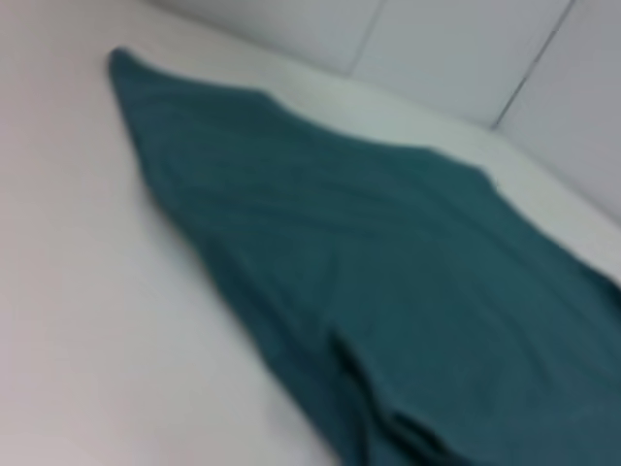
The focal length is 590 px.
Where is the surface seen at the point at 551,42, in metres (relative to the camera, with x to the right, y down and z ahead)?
(0.462, -0.364, 1.114)

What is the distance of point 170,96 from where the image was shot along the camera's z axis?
0.548 meters

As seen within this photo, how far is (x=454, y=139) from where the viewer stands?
98.0 centimetres

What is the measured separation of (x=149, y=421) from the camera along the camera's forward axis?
0.237 metres

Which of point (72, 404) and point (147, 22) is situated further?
point (147, 22)

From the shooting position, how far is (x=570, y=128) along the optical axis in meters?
1.065

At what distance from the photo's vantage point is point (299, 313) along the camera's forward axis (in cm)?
34.2

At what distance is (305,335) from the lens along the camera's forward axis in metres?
0.324

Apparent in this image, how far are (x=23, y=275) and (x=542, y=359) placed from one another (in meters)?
0.340

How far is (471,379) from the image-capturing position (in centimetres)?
36.1

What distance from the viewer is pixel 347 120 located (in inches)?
30.48

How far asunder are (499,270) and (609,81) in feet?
2.154

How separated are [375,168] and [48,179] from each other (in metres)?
0.366

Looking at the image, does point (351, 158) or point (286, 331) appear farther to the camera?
point (351, 158)

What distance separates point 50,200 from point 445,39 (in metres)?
0.861

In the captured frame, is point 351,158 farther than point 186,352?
Yes

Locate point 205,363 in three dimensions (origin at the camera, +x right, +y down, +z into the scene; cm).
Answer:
(-4.6, 5.9, 27.7)

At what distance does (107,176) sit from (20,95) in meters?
0.108

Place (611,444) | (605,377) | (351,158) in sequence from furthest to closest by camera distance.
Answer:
(351,158) > (605,377) > (611,444)

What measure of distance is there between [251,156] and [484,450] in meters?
0.307

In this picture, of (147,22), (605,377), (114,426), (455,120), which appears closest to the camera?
(114,426)

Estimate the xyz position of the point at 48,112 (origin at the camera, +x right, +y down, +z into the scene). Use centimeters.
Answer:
(-18.3, -8.9, 42.6)

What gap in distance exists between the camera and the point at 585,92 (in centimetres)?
104.8
